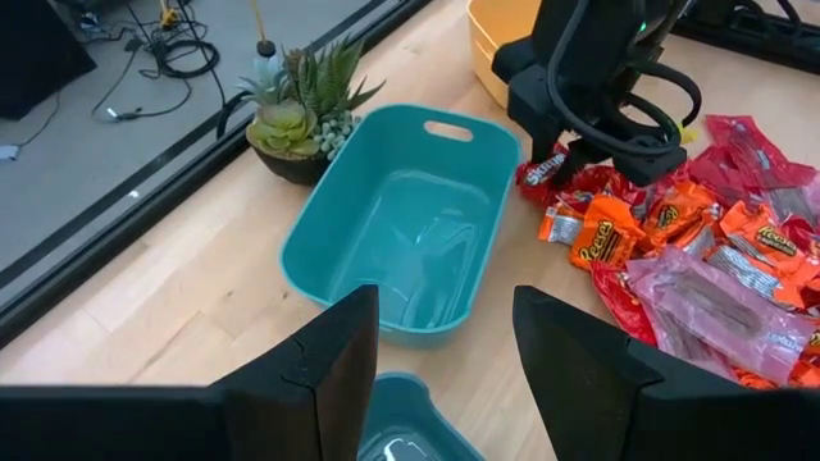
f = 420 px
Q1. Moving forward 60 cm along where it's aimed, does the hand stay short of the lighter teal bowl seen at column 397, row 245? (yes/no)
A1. no

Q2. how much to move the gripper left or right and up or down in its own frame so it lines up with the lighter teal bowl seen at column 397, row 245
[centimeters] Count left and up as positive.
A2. 2.6, -8.7

